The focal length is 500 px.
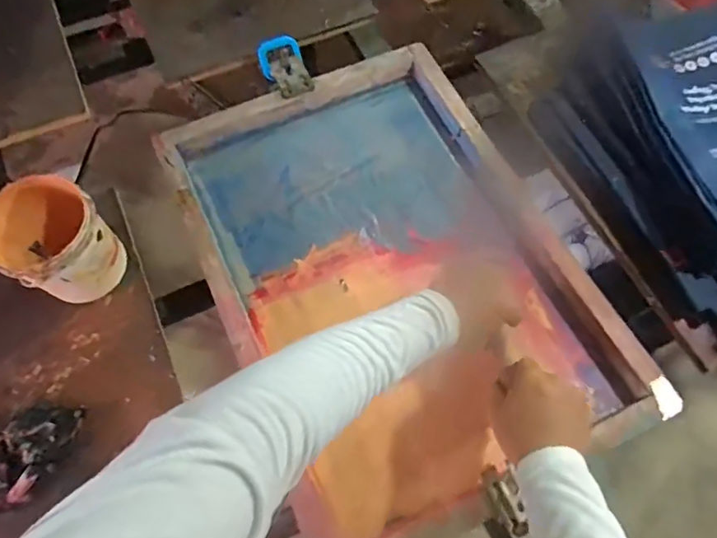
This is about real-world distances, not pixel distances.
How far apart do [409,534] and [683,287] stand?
0.475 meters

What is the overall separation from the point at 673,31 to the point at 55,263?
96.4 centimetres

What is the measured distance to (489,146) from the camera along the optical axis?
2.502 feet

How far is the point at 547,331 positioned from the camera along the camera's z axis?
64.1cm

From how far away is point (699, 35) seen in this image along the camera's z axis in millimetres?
801

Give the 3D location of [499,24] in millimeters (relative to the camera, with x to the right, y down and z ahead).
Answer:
(358, -620, 1280)

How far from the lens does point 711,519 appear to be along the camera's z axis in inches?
53.90

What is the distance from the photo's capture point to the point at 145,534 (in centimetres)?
24.8

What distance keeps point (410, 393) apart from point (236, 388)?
0.999 ft

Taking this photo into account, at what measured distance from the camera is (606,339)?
627 millimetres

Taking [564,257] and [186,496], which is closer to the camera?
[186,496]

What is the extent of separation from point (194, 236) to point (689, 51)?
814 millimetres

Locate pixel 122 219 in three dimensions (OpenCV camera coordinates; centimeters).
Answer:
(-33.3, -6.9, 71.4)

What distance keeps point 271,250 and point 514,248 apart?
34.4 cm

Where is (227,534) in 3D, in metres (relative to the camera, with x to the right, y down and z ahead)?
(-0.075, 0.153, 0.285)

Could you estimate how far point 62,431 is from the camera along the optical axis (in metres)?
0.596

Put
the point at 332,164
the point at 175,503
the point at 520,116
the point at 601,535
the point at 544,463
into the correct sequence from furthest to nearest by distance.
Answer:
the point at 520,116, the point at 332,164, the point at 544,463, the point at 601,535, the point at 175,503

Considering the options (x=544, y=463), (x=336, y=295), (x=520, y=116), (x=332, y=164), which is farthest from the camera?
(x=520, y=116)

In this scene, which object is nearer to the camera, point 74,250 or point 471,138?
point 74,250

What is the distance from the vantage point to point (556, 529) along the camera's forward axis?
0.387m

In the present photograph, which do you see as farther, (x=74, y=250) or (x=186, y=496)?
(x=74, y=250)

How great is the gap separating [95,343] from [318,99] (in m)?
0.486

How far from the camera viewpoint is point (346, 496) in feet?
1.834
